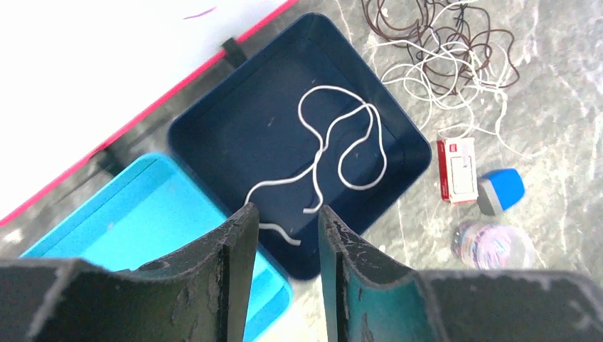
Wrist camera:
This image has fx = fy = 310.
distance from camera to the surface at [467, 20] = 365 millimeters
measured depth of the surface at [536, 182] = 382 millimeters
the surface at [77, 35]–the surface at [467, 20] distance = 400 millimeters
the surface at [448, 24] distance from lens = 361 millimeters
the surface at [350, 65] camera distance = 305 millimeters
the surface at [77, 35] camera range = 221 millimeters
